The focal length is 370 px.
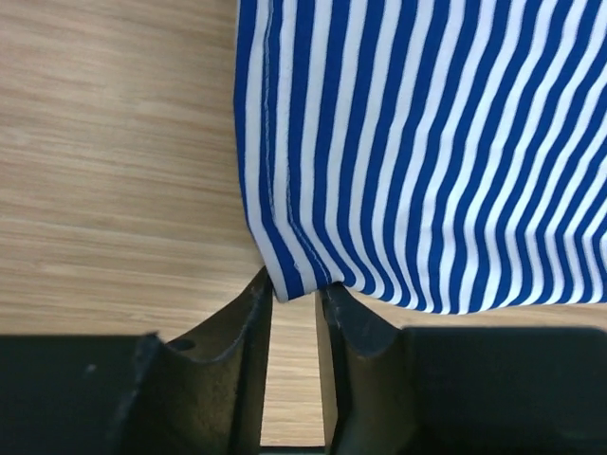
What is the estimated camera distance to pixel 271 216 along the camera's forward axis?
0.13 m

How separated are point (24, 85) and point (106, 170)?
31 millimetres

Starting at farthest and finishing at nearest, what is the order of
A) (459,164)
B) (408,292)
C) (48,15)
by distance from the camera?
(408,292) > (459,164) > (48,15)

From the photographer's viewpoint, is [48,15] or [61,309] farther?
[61,309]

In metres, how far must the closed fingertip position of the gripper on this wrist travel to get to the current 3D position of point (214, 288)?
0.03

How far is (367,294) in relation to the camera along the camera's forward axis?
14.9cm

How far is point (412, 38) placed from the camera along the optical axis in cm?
10.9

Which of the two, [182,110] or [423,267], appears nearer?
[182,110]

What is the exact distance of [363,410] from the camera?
2.22 inches

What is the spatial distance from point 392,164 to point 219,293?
8.5 centimetres

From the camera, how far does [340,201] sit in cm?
13.4

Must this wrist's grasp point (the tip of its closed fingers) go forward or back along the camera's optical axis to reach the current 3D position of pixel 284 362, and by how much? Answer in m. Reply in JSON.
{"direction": "forward", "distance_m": 0.031}

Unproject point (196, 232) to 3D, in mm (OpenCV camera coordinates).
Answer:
(-40, 1, 137)

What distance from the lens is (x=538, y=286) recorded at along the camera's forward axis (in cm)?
15.7

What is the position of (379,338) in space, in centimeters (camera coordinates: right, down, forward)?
(1.6, 2.3, 7.8)

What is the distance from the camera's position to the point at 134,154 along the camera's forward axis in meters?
0.12

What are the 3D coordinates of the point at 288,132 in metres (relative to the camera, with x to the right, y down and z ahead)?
(-0.005, -0.031, 0.119)

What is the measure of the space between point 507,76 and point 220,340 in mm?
117

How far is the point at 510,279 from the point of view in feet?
0.51

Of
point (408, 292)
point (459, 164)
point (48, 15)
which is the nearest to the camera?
point (48, 15)

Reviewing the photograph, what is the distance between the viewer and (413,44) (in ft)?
0.36

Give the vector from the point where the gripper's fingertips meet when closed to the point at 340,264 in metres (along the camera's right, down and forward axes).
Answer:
(0.017, -0.005, -0.007)

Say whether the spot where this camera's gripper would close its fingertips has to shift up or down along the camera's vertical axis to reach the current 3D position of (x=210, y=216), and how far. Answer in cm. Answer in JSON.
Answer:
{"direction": "up", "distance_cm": 2.3}

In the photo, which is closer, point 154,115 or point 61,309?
point 154,115

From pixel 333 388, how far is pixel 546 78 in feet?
0.39

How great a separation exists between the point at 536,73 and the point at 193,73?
0.11 metres

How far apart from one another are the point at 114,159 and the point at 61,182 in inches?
0.79
